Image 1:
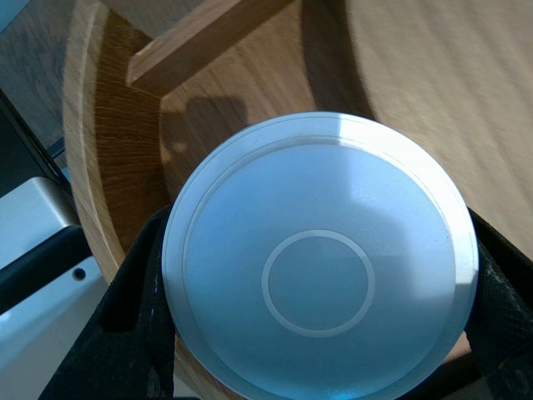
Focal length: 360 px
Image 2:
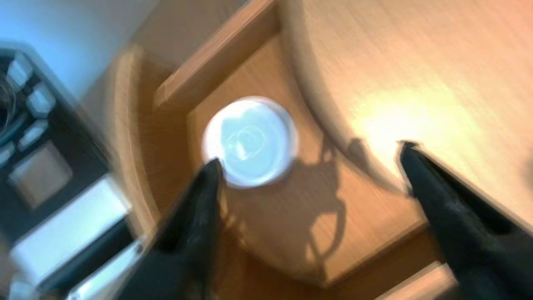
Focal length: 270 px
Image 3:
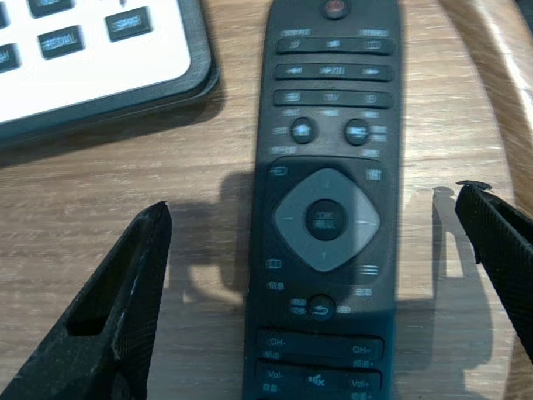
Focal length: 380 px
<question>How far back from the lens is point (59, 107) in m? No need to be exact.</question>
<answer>0.12 meters.</answer>
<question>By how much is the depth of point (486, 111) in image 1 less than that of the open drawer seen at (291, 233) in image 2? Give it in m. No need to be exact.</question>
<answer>0.10 meters.</answer>
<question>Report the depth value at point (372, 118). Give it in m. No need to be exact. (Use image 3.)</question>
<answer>0.12 meters.</answer>
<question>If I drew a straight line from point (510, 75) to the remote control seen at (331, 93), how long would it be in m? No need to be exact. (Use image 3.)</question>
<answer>0.06 meters.</answer>
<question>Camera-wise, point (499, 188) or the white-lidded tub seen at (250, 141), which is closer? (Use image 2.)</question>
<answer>Point (499, 188).</answer>
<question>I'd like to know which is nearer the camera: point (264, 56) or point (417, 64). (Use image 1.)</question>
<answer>Point (417, 64).</answer>
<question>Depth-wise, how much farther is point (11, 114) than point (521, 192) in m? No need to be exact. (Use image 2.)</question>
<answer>0.14 meters.</answer>
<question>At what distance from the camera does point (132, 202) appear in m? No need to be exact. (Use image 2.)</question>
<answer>0.20 meters.</answer>
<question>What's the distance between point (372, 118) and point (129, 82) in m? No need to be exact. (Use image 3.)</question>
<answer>0.08 meters.</answer>
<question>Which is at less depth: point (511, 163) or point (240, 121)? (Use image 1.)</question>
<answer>Point (511, 163).</answer>
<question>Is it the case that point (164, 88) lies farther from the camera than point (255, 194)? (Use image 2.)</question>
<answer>No.</answer>
